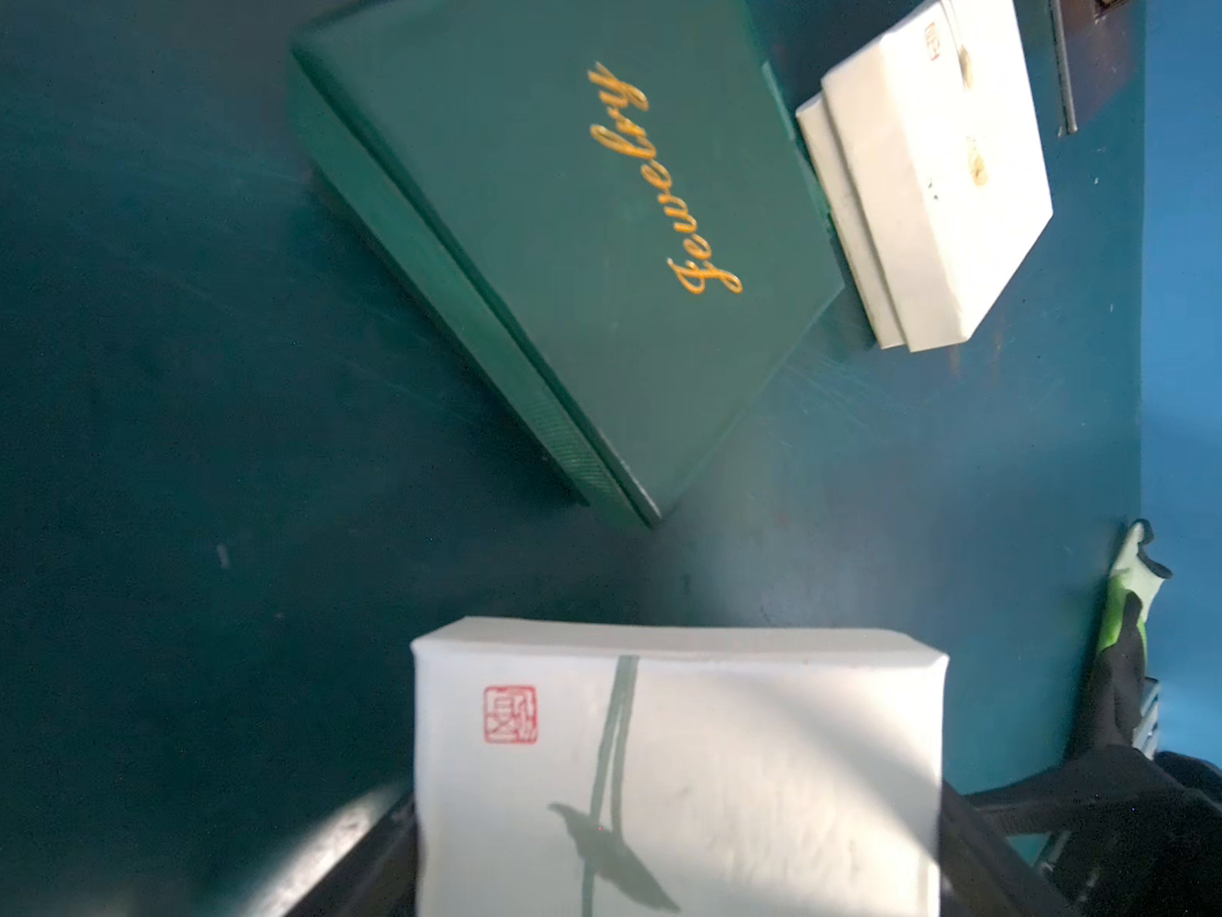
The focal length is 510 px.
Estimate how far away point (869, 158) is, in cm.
15.2
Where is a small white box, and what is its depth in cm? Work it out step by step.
Position in the image: (703, 772)
Edge pixels: (415, 767), (939, 767)
Apparent size = 939 - 415 = 524 px
Actual size ≈ 8.2 cm
Distance from the camera = focal length · actual size / apparent size = 510 · 8.2 / 524 = 8.0 cm
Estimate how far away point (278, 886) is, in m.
0.096
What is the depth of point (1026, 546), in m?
0.301
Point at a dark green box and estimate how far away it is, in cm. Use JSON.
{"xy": [556, 154], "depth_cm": 8.3}
